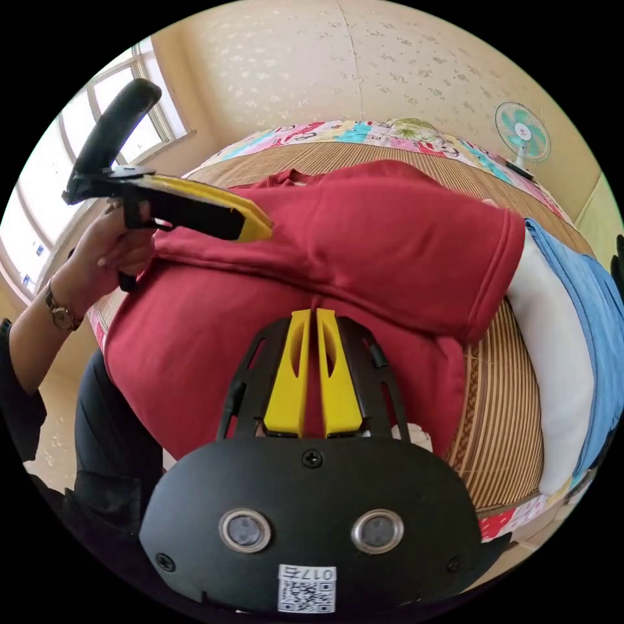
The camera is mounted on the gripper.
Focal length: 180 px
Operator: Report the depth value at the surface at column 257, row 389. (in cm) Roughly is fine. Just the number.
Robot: 7
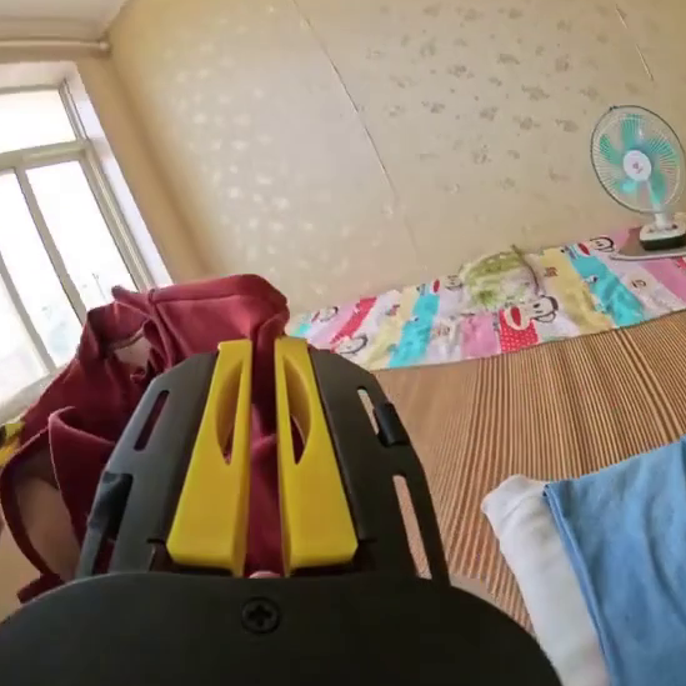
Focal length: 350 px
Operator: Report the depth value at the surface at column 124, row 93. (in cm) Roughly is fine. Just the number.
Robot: 154
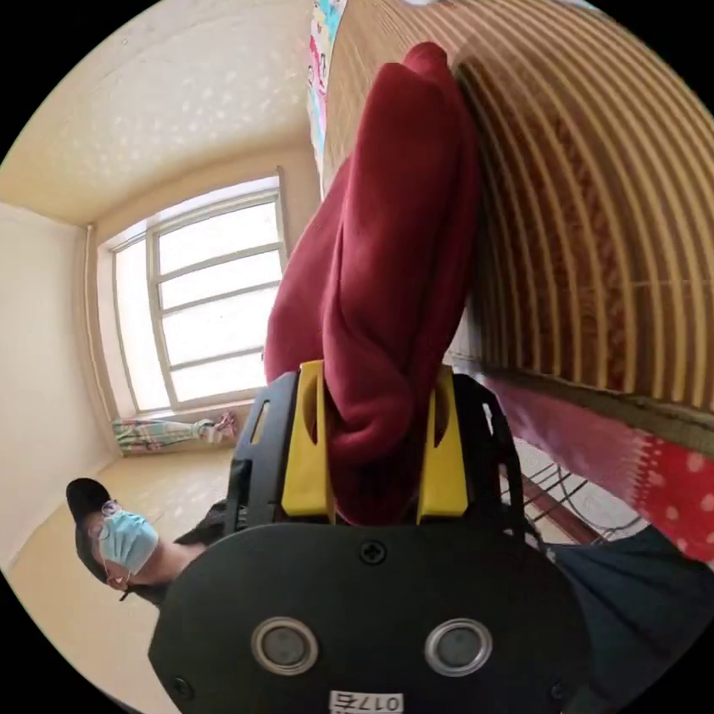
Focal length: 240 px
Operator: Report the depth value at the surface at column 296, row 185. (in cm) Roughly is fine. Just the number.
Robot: 140
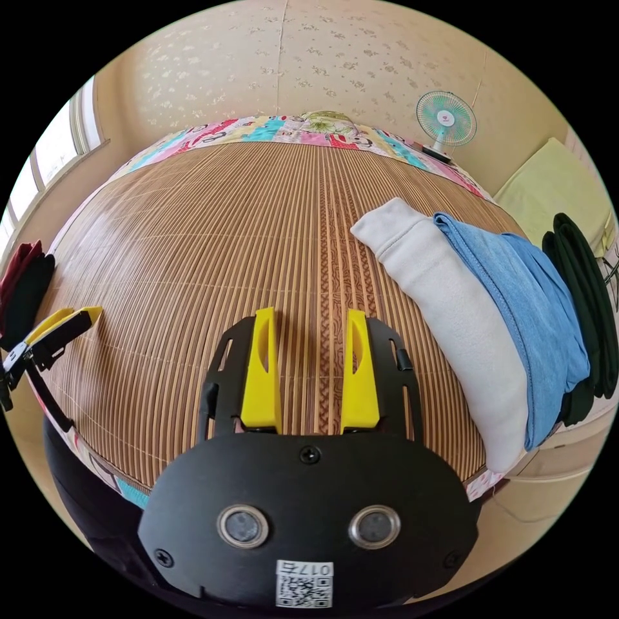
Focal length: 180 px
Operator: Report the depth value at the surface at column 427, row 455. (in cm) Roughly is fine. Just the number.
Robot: 4
